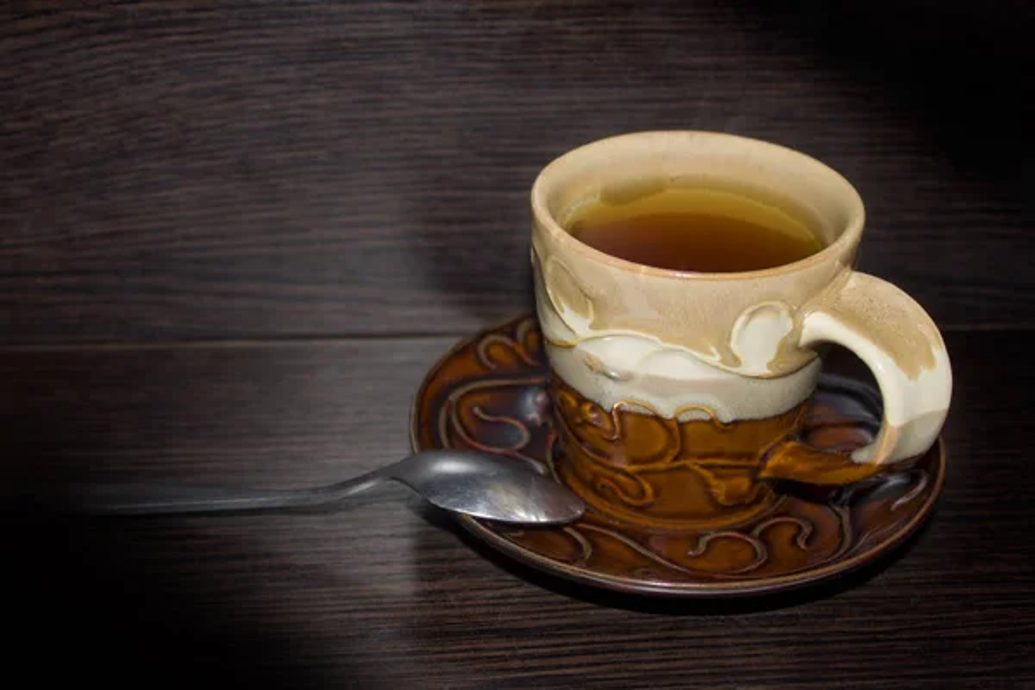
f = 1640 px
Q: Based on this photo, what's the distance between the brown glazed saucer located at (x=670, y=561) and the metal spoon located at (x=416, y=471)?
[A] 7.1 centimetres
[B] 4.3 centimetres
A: [A]
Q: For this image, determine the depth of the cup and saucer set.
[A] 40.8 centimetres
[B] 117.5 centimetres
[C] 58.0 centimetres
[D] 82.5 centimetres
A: [A]
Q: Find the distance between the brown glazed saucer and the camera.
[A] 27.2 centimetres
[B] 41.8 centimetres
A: [B]
